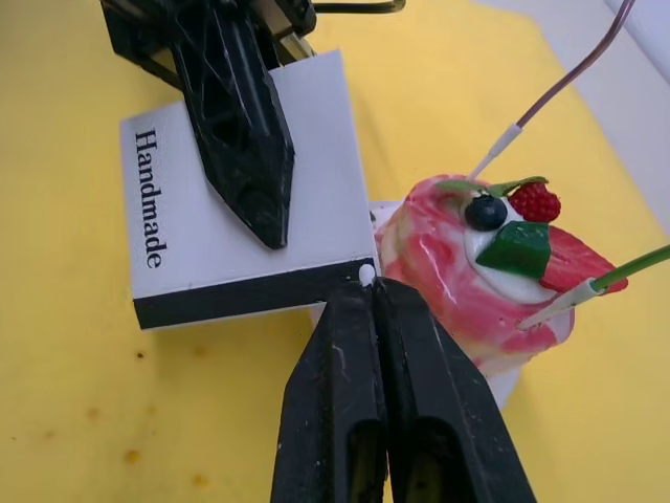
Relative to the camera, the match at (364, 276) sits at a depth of 97 millimeters.
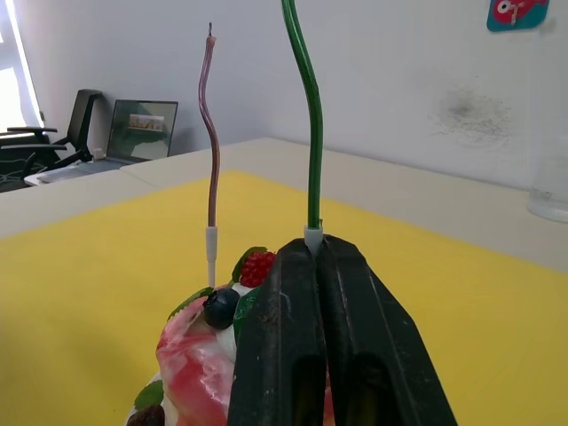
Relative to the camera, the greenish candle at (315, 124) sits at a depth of 90 millimeters.
